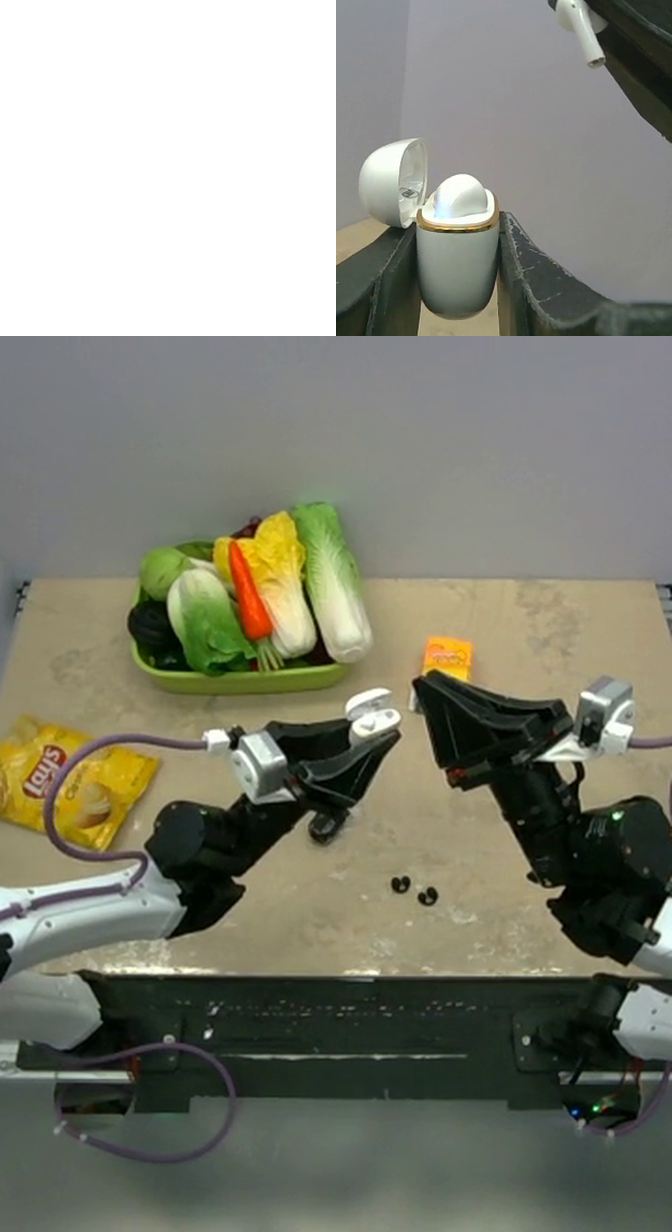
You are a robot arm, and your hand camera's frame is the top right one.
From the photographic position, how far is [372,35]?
77.1cm

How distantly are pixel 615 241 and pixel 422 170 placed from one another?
627 millimetres

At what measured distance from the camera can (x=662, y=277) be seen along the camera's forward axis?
26.86 inches

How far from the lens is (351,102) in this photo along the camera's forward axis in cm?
77.3

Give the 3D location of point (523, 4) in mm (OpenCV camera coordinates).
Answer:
(33, -280, 711)

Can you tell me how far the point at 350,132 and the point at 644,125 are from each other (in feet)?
1.739

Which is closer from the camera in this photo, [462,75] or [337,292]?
[337,292]

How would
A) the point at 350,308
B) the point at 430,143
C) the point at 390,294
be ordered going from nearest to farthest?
the point at 350,308
the point at 390,294
the point at 430,143

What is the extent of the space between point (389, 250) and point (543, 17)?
0.660 meters

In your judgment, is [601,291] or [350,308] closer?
[350,308]

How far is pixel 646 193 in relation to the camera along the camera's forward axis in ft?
2.199

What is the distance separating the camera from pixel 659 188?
0.659 m

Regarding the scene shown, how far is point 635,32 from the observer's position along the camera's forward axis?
0.448 ft

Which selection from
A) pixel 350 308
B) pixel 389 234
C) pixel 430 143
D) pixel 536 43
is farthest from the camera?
pixel 430 143

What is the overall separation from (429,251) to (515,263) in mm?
24

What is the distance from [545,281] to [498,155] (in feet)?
2.328

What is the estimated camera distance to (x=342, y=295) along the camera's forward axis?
0.075 meters

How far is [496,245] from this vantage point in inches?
4.47

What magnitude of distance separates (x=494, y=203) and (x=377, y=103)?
770mm

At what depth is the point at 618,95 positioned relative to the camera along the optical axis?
66.1cm

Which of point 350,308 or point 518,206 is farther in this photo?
point 518,206

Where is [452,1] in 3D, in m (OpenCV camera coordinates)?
(-0.098, -0.316, 0.780)

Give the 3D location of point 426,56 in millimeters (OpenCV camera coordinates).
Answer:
(-157, -226, 835)
